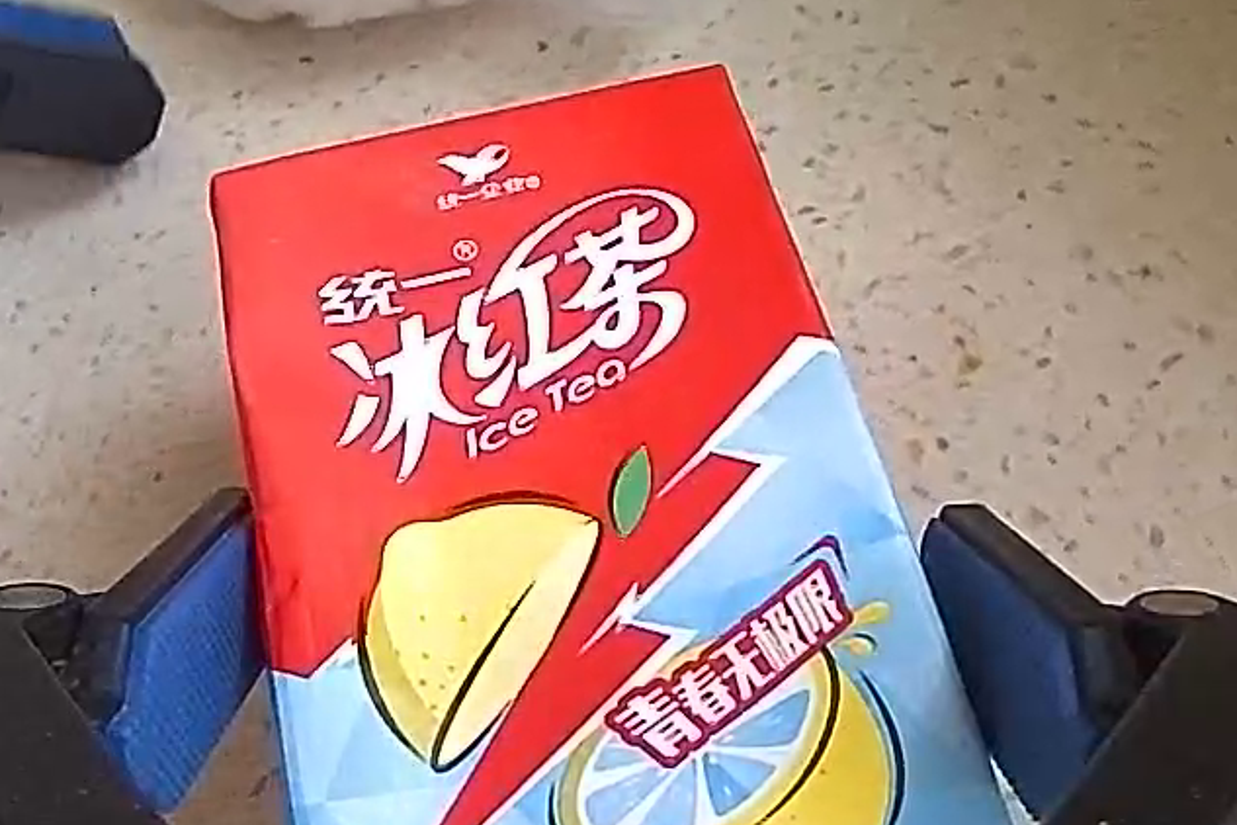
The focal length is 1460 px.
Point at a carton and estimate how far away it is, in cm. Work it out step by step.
Pixel: (610, 659)
Edge pixels: (265, 620), (893, 502)
Size in the image = sqrt((893 - 265)^2 + (620 - 502)^2) = 639 px
Real size ≈ 5.7 cm
Depth = focal length * real size / size in the image = 1460 * 5.7 / 639 = 13.0 cm
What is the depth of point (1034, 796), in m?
0.106
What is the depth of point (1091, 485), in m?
0.177
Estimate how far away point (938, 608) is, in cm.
12.3
